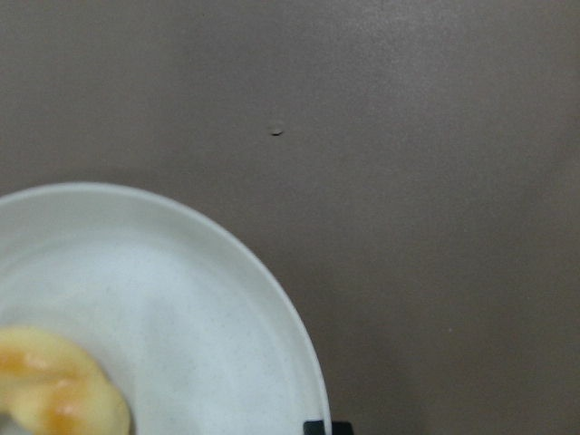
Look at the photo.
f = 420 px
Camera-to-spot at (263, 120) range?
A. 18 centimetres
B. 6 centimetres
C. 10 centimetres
A
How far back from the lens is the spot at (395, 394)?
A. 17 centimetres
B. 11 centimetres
A
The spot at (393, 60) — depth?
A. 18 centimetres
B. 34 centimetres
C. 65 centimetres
A
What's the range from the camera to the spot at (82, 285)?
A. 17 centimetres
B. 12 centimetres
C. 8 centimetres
A
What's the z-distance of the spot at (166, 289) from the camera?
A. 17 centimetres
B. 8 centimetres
A
